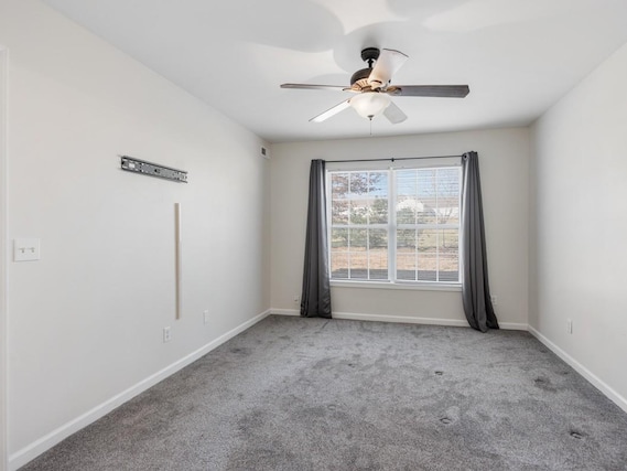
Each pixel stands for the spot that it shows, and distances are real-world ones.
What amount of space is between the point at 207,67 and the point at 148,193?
108cm

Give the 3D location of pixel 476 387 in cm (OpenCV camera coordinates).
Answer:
(127, 118, 259)

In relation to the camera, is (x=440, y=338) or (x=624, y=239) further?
(x=440, y=338)

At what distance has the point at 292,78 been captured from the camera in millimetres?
2800

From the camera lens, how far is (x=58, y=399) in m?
2.03

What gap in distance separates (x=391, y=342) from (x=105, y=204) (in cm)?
297

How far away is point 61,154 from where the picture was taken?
204 centimetres

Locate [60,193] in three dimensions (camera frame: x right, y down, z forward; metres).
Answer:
(-1.47, -0.24, 2.03)

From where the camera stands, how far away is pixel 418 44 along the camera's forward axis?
2.26 meters

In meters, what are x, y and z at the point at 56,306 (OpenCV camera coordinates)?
(-1.49, 0.41, 2.03)

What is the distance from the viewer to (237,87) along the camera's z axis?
3.00 m

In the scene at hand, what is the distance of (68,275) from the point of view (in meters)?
2.09

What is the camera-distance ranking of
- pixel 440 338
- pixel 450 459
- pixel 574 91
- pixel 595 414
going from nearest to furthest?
pixel 450 459 < pixel 595 414 < pixel 574 91 < pixel 440 338

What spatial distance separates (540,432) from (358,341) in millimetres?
1937

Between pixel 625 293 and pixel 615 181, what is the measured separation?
0.79m

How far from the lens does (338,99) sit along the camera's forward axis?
3259mm

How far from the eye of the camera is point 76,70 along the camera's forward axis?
213cm

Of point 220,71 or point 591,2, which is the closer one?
point 591,2

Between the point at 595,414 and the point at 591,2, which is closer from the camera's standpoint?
the point at 591,2

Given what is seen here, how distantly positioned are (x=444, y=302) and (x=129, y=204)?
3681 millimetres

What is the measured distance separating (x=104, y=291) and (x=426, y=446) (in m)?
2.24

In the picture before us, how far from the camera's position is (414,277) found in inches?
176

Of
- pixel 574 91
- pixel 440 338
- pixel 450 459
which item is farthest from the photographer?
pixel 440 338
